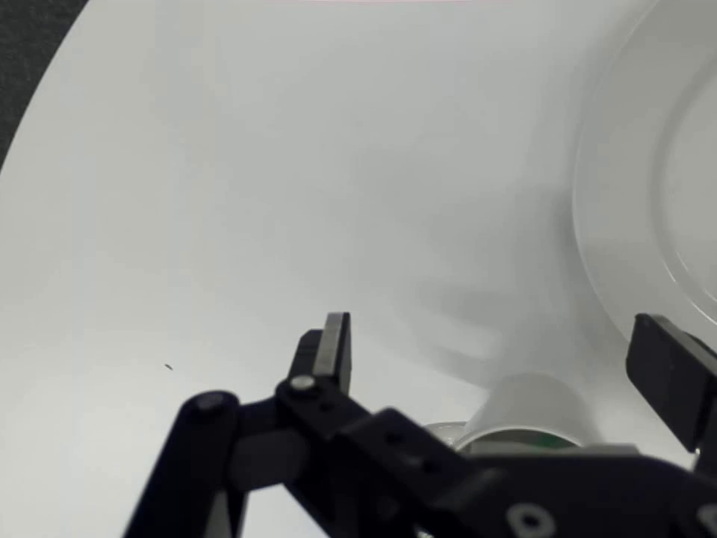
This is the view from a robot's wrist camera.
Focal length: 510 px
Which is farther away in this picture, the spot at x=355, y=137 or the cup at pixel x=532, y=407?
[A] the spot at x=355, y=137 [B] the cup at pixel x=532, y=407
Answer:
A
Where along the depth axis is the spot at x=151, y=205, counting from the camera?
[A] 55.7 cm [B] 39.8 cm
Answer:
B
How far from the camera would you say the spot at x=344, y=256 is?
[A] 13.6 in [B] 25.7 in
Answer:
A
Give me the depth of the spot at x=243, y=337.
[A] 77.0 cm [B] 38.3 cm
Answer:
B
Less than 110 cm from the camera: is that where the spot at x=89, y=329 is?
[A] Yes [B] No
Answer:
A
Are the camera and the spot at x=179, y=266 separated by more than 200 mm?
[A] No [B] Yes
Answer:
B
